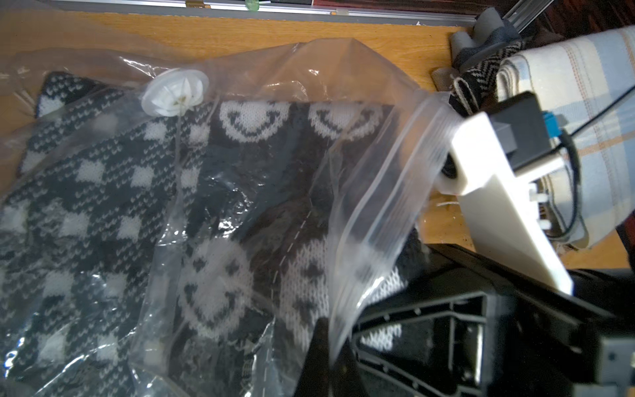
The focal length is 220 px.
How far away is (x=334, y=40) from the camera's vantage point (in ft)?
1.19

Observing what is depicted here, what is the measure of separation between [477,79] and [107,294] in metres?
0.50

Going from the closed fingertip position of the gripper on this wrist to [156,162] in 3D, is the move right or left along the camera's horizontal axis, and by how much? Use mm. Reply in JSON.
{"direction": "left", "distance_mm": 173}

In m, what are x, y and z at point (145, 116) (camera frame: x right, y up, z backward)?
(-0.197, 0.086, -0.247)

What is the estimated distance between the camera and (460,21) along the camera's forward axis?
0.48 metres

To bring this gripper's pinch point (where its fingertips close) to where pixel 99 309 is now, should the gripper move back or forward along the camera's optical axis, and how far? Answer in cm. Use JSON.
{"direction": "forward", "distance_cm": 9.2}

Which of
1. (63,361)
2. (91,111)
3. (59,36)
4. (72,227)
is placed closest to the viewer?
(63,361)

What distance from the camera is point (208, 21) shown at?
0.33 metres

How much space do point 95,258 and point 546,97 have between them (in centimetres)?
51.0

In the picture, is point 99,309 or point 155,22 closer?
point 99,309

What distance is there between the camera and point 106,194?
0.21 meters

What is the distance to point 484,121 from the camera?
3.69 inches

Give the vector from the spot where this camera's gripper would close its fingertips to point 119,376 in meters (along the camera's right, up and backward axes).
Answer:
(-0.164, -0.084, -0.083)

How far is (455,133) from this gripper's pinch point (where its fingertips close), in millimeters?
96

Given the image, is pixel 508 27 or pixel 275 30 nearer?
pixel 275 30

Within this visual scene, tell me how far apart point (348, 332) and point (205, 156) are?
22.4cm

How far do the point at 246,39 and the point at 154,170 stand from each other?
23.4 cm

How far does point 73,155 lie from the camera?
214 mm

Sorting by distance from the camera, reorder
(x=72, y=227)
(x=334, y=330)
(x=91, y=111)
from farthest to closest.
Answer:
(x=91, y=111) > (x=72, y=227) > (x=334, y=330)

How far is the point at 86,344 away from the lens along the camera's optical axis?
179mm

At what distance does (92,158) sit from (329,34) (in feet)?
1.20

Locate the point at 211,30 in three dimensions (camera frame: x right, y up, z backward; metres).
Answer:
(-0.164, 0.234, -0.327)

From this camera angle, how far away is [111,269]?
0.20m

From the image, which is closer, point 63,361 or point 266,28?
point 63,361

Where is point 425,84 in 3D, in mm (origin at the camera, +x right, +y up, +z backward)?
(186, 194, -401)

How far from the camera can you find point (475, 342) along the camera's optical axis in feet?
0.32

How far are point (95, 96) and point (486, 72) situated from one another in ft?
1.65
